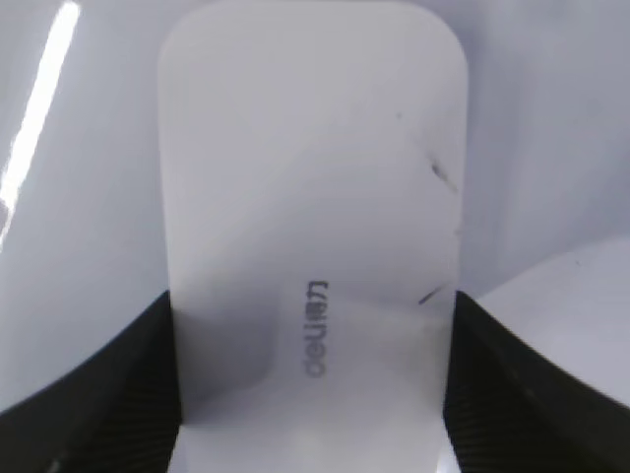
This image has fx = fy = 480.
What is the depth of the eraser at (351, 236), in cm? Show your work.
Real size ≈ 5.9 cm
Endpoints: (165, 236), (458, 236)
Size in pixels = 458 − 165 = 293 px
Distance from the camera = focal length × real size ÷ size in pixels = 480 × 5.9 ÷ 293 = 9.7 cm
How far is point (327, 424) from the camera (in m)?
0.106
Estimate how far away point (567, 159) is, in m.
0.124
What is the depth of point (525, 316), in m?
0.137
